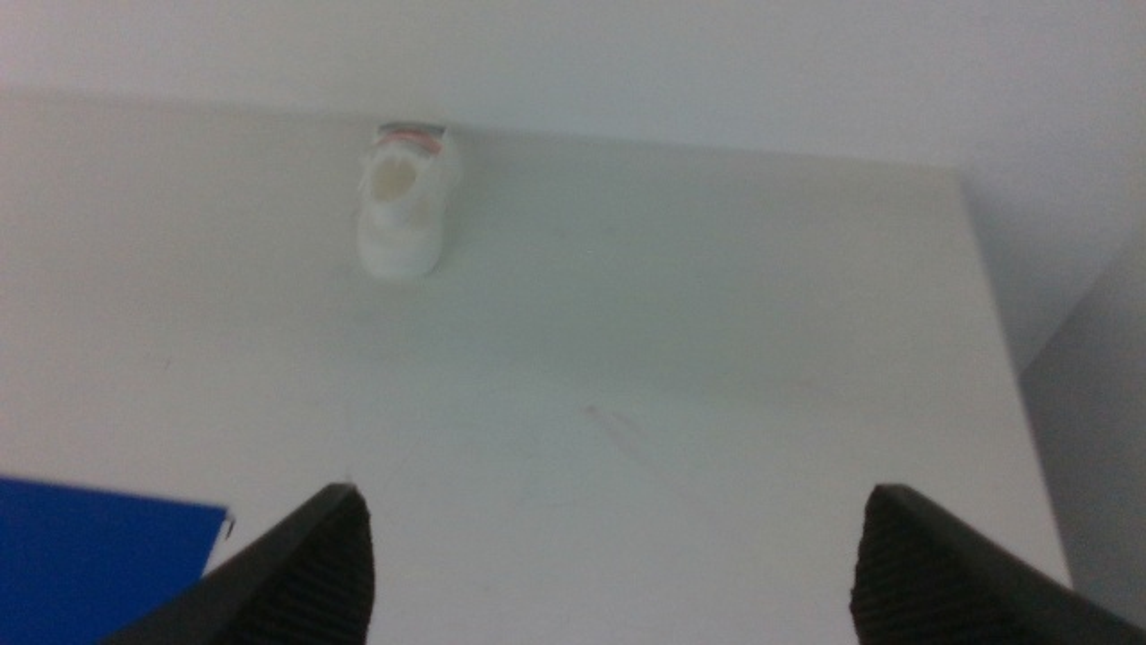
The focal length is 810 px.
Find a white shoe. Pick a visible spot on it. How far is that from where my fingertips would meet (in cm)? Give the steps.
Where the fingertips would meet: at (618, 536), depth ≈ 11.9 cm
White shoe: at (412, 176), depth ≈ 48.5 cm
Forward = object depth - fingertip depth = 48.5 - 11.9 = 36.6 cm
Right of the fingertips ≈ -10.3 cm
Down from the fingertips ≈ -11.8 cm
Total distance = √(forward² + right² + down²) = √(36.6² + (-10.3)² + (-11.8)²) = 39.8 cm
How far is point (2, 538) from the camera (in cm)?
38.2
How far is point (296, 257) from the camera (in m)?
0.49
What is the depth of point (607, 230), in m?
0.52
